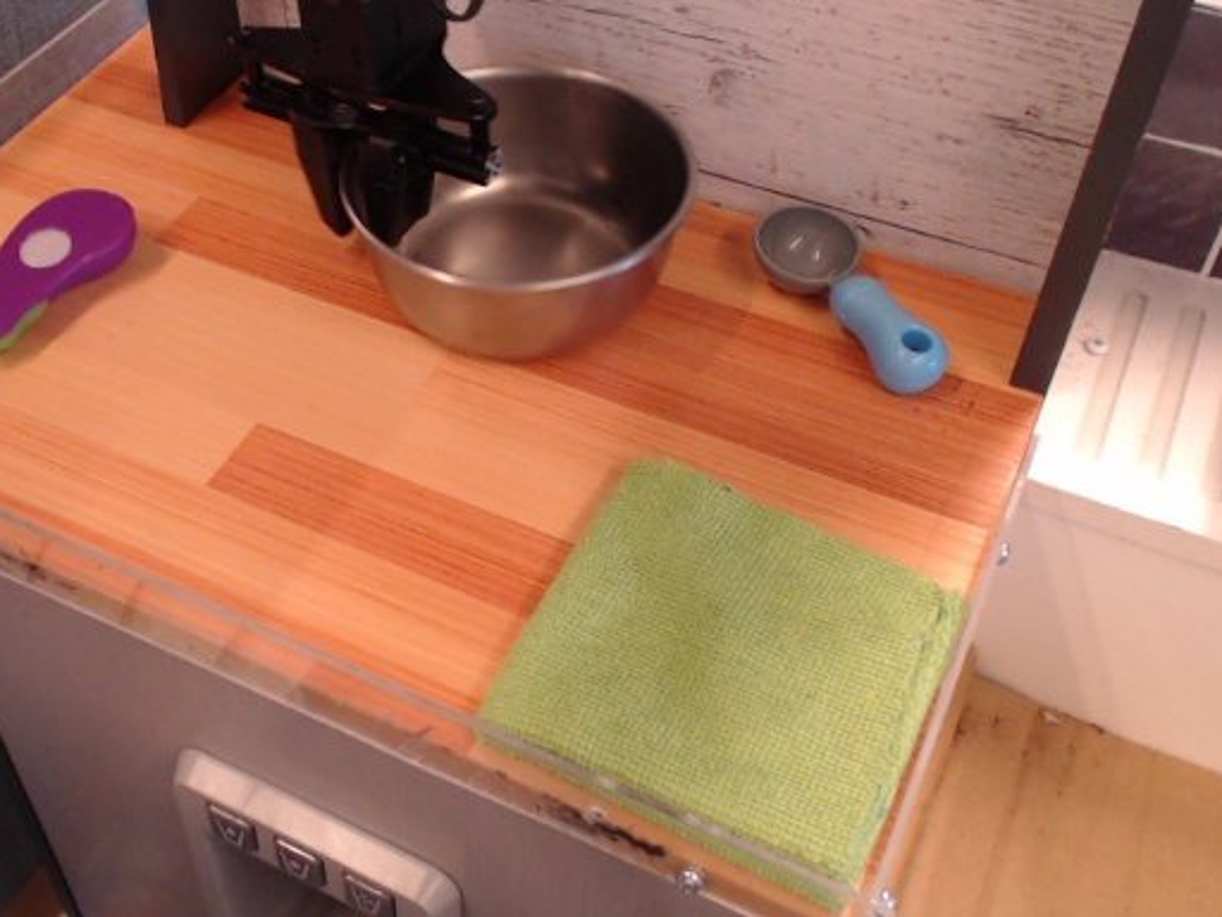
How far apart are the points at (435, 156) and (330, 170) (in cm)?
4.5
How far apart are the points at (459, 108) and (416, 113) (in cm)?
2.3
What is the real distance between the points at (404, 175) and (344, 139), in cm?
2.9
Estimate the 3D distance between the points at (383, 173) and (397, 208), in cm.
1.5
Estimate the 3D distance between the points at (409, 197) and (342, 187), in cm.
2.5
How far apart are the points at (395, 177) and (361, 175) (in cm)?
4.4
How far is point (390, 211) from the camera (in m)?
0.50
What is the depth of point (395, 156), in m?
0.48
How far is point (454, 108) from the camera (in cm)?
46.2
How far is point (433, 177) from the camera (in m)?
0.51
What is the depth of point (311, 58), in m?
0.47
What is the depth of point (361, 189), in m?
0.53
